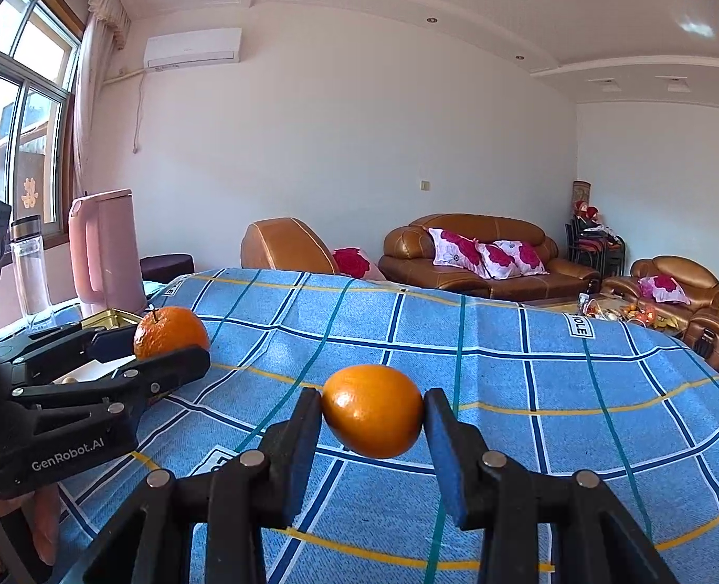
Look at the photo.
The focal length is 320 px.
the point at (349,459) further from lens than the point at (414,126)
Yes or no?
Answer:
no
Could you check if the point at (301,545) is closer to the camera than 0.071m? Yes or no?
Answer:
no
Work out how far the point at (597,188) is from the camera's viewpoint. In m, please.
Answer:
about 3.25m
The point at (176,204) closer than 3m to the lens? Yes or no?
Answer:
yes
